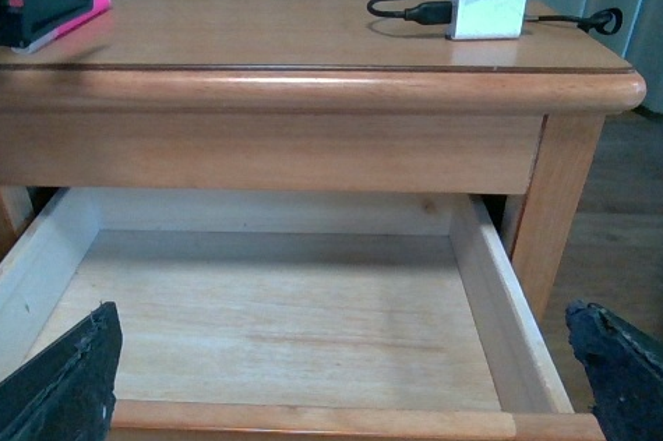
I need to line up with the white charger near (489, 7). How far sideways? 12.3 cm to the right
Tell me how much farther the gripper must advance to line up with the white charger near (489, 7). 31.1 cm
